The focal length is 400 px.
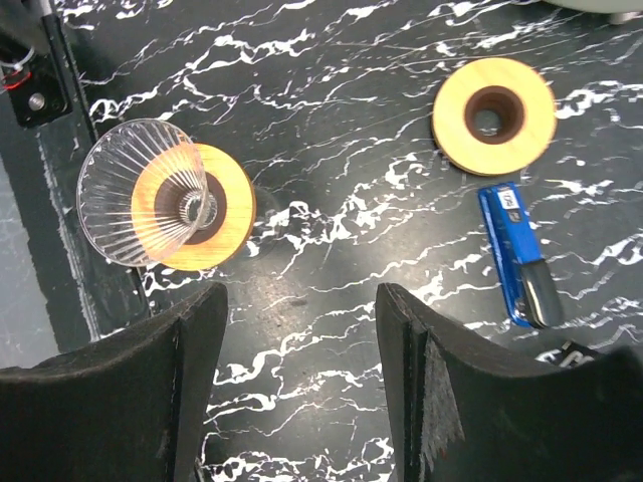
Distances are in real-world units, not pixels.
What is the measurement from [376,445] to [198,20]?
1.734 ft

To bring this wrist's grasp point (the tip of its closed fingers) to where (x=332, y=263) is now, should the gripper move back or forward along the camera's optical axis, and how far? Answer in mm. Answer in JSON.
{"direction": "forward", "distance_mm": 292}

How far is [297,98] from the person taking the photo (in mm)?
448

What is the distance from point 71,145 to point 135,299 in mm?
207

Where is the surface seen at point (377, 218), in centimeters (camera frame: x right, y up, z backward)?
(6.1, 2.9, -43.6)

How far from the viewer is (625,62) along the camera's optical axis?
411mm

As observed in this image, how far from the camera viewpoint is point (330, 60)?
44.5 centimetres

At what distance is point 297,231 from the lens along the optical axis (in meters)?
0.446

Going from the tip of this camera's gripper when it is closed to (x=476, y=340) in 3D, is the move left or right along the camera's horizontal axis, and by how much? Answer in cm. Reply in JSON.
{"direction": "right", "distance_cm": 4.3}

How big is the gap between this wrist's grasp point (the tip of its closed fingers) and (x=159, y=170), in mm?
213

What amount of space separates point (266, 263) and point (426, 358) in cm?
37.1

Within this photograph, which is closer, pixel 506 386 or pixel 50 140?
pixel 506 386

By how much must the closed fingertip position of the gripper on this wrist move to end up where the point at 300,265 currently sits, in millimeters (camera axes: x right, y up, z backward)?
(-16, -7, -295)

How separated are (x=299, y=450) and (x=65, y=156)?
1.474ft

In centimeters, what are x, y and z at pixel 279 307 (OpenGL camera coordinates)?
(-4.8, -7.1, -44.6)

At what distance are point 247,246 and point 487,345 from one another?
0.386 meters

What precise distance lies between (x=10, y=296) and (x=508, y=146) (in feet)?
1.983

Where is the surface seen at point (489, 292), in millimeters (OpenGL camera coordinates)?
(179, -51, -422)

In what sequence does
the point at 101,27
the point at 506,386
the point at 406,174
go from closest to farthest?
1. the point at 506,386
2. the point at 406,174
3. the point at 101,27

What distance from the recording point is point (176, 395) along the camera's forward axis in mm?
94

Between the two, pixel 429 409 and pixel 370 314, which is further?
pixel 370 314

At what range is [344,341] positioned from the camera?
438 millimetres

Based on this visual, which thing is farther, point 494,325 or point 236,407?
point 236,407

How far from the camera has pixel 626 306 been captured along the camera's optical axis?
407 mm

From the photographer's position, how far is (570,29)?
16.44 inches

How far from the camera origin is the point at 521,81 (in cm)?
39.7

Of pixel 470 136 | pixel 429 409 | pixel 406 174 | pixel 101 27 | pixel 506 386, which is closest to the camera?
pixel 506 386
